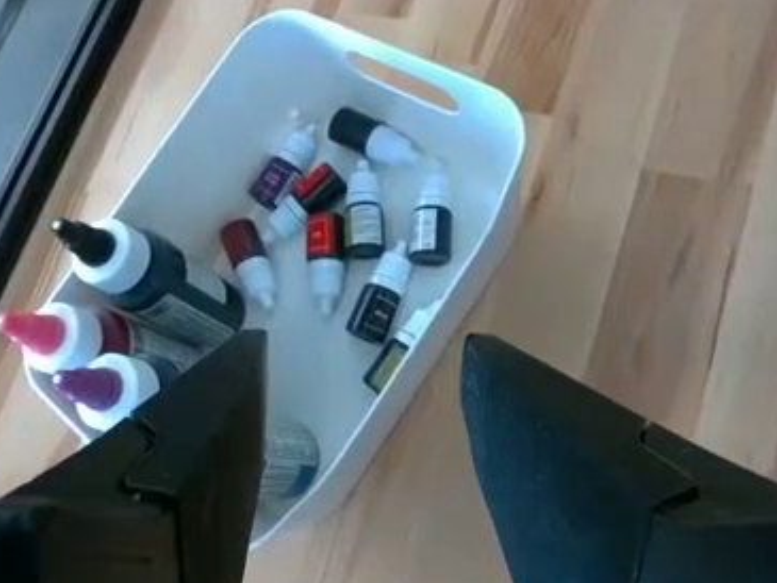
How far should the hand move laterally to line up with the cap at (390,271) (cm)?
Right 2.4 centimeters
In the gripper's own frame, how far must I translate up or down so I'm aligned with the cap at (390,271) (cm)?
Down 6.1 centimeters
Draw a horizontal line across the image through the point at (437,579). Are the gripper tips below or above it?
Above
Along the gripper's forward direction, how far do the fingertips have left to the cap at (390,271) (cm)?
Around 19.5 centimeters
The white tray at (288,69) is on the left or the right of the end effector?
Left
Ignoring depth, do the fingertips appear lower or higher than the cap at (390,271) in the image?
Lower
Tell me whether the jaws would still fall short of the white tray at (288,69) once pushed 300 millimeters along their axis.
Nope
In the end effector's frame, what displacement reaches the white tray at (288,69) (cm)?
Left 2.3 centimeters, up 2.4 centimeters, forward 23.8 centimeters
